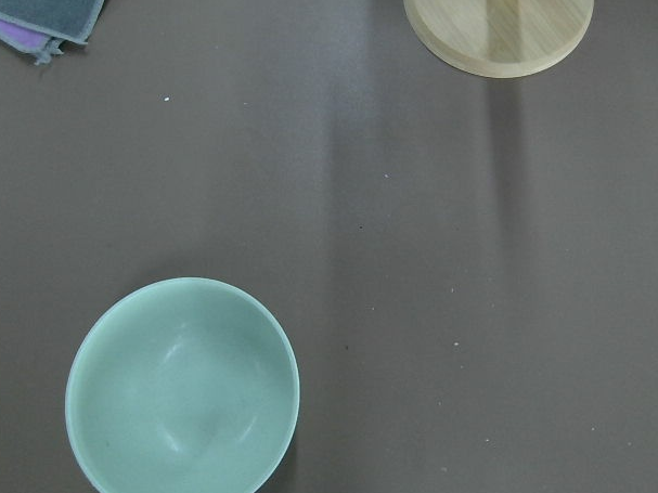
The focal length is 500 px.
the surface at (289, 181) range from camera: 37.6 centimeters
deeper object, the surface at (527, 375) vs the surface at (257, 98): The surface at (257, 98)
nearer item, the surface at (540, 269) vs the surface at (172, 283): The surface at (172, 283)
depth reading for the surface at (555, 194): 36.6 centimeters
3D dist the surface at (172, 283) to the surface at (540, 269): 24.9 centimeters
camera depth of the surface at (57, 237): 37.0 centimeters
